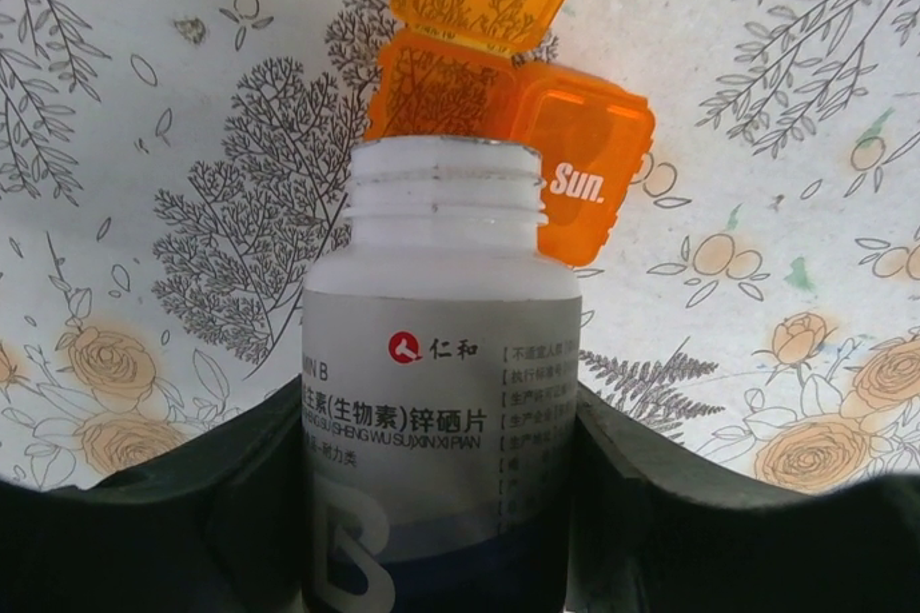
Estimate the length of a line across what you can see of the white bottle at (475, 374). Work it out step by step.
True span ≈ 4.5 cm
Edge pixels: (303, 374), (576, 374)
Span in pixels = 576 - 303 = 273 px
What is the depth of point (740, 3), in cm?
12.6
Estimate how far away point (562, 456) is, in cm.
9.8
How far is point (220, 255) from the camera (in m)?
0.16
